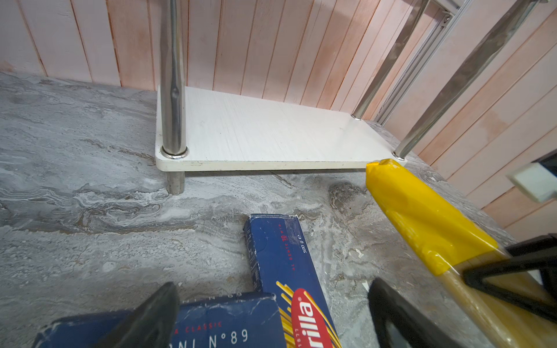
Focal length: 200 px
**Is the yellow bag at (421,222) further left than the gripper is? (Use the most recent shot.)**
no

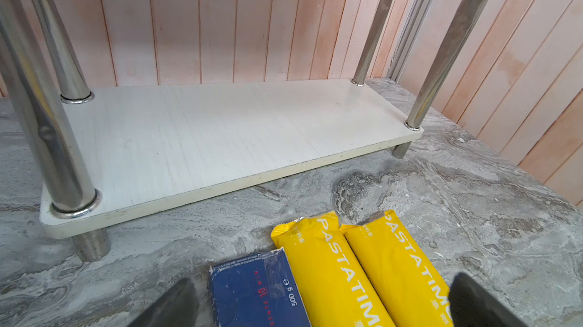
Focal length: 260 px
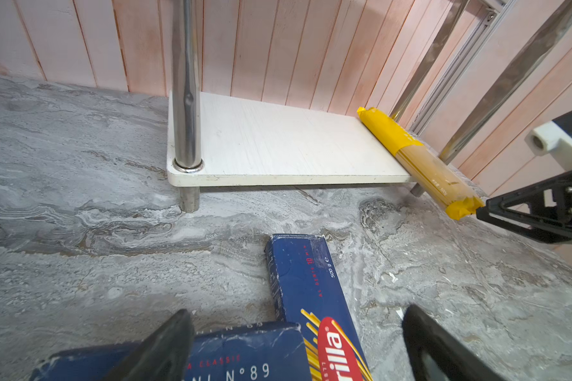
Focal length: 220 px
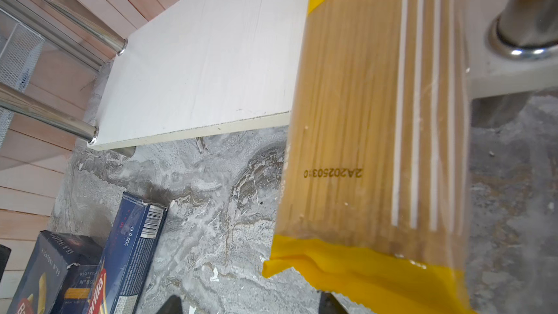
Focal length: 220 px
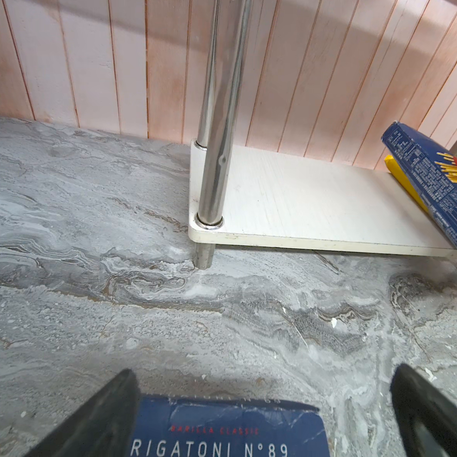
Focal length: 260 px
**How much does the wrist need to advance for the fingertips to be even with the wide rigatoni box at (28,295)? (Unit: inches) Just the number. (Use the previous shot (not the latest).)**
6.2

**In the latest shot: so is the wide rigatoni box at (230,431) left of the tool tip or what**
yes

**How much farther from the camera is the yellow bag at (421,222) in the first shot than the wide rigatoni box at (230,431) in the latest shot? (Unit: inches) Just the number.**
3.4

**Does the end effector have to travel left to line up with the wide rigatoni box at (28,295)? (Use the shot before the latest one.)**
yes

